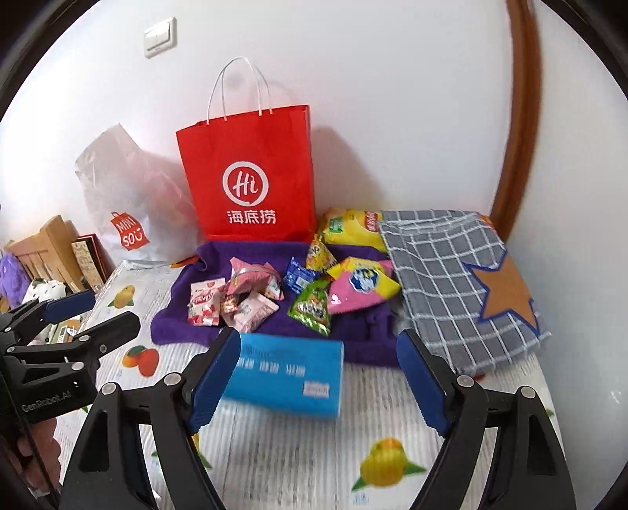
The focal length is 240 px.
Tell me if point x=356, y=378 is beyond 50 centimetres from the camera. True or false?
false
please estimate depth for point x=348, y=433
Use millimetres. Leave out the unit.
230
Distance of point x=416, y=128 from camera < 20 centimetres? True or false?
false
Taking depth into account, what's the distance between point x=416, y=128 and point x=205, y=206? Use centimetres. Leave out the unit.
44.8
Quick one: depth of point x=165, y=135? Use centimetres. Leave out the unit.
41.2
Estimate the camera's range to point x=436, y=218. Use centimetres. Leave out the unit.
44.9
